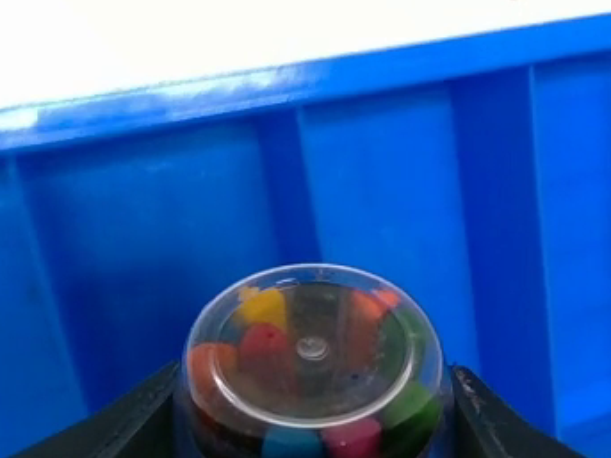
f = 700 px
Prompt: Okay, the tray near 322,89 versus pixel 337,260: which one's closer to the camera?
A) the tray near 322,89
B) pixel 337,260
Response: A

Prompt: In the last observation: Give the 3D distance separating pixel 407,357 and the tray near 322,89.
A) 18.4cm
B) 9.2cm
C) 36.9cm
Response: B

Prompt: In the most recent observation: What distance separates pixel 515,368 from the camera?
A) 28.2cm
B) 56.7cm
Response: A

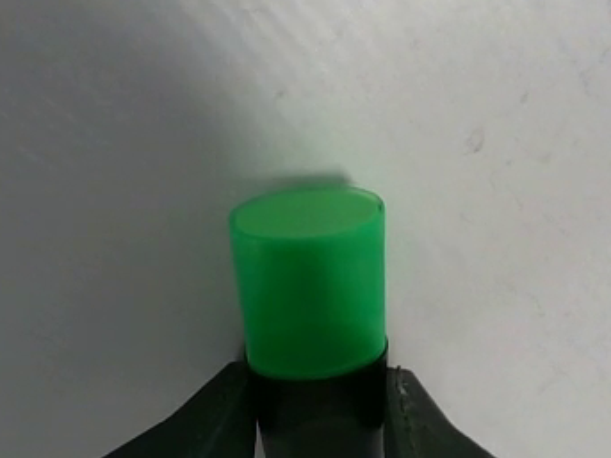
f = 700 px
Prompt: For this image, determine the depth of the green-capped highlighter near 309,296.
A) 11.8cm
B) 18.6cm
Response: A

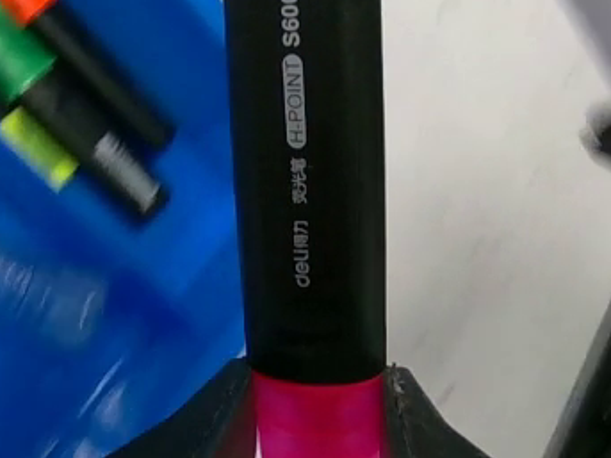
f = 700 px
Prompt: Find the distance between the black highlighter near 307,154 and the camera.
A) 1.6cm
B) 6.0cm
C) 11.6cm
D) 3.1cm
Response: C

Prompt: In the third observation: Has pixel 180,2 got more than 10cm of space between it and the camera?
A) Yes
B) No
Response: A

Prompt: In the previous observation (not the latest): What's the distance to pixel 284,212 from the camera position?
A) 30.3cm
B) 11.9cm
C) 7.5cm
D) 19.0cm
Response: B

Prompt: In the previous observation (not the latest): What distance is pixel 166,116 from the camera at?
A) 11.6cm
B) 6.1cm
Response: A

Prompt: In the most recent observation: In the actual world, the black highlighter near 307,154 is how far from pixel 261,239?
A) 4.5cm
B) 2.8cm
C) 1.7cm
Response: C

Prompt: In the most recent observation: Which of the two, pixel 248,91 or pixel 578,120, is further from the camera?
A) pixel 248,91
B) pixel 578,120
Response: B

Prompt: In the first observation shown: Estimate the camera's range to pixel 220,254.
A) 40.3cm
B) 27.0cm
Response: B

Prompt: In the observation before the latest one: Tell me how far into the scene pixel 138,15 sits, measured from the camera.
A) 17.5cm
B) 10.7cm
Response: B

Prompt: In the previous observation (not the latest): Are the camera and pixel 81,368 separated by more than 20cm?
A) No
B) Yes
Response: A

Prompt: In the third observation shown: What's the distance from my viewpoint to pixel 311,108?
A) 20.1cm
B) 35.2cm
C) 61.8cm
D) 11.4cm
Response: D

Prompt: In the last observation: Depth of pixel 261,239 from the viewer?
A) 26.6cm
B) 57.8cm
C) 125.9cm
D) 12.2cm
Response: D

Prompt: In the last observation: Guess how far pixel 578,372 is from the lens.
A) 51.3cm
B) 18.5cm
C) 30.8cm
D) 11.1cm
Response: A

